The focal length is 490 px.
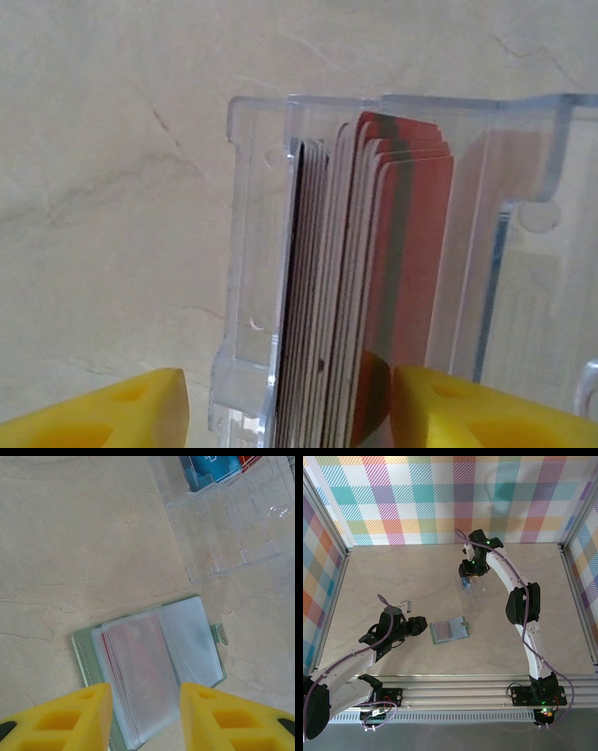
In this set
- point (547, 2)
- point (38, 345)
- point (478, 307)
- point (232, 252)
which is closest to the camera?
point (547, 2)

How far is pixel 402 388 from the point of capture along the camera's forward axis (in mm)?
83

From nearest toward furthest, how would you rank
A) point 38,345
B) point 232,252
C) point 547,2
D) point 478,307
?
point 547,2 < point 478,307 < point 232,252 < point 38,345

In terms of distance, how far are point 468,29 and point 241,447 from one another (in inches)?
7.06

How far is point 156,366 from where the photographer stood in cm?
20.4

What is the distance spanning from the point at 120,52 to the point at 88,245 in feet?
0.265

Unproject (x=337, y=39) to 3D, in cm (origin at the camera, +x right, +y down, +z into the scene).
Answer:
(1.3, -6.2, 16.2)

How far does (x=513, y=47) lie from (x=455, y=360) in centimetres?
10.4

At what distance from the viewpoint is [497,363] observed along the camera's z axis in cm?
16.7

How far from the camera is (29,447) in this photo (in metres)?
0.065

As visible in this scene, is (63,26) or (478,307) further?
(63,26)

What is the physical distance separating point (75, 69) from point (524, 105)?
0.167 meters

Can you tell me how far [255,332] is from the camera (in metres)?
0.189

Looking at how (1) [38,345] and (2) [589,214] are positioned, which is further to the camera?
(1) [38,345]

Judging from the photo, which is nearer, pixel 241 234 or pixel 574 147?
pixel 574 147

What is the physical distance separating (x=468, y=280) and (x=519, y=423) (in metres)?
0.097

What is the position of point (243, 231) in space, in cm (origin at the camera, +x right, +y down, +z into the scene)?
(-2.1, 0.2, 18.3)

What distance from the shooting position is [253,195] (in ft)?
0.588

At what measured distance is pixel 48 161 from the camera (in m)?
0.201

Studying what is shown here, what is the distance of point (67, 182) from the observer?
200 millimetres

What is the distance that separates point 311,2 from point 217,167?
67 mm

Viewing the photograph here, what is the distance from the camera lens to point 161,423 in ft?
0.252

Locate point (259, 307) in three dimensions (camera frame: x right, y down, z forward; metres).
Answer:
(-0.015, 0.032, 0.186)
